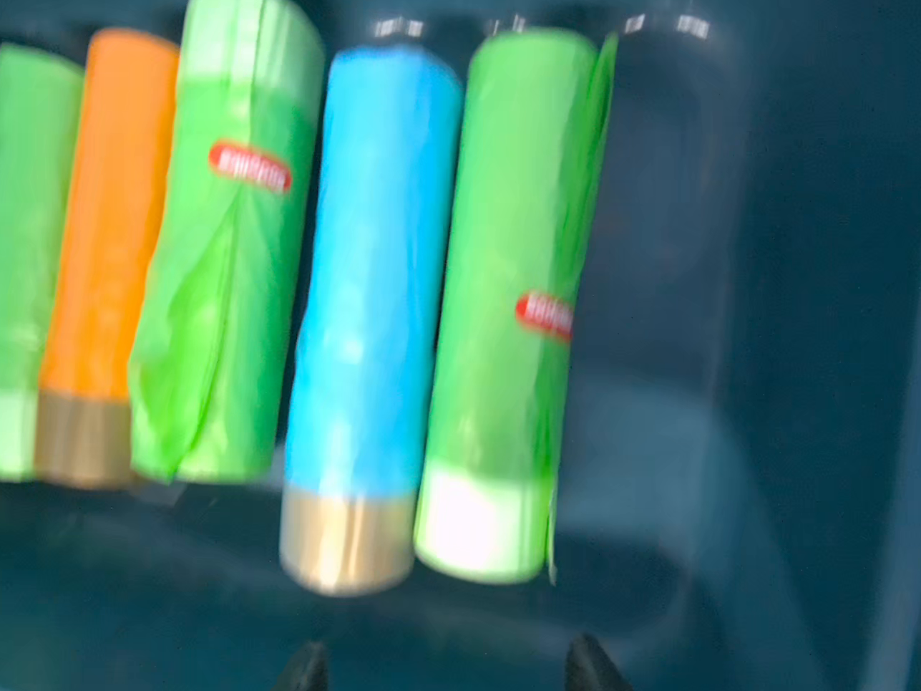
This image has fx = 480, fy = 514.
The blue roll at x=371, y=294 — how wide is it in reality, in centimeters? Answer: It's about 4.0 cm across.
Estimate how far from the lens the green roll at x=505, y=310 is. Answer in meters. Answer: 0.131 m.
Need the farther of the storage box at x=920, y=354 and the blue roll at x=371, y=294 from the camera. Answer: It would be the blue roll.
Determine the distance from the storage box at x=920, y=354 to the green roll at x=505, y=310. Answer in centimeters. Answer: About 8.4 cm, straight-line.
